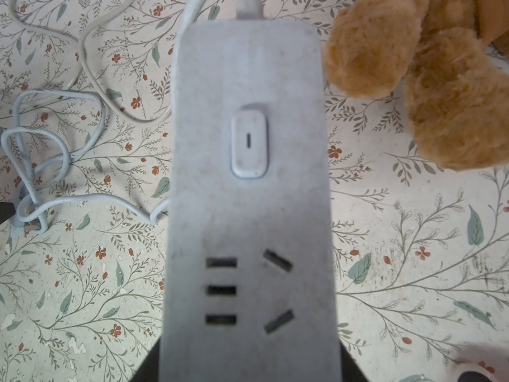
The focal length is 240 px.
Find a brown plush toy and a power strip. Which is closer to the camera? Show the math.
Brown plush toy: pixel (405, 26), depth ≈ 15.1 cm
Power strip: pixel (250, 343), depth ≈ 5.7 cm
Compare the depths: 5.7 < 15.1
Answer: power strip
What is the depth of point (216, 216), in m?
0.06
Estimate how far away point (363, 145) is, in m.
0.26
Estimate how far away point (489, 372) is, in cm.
19.9
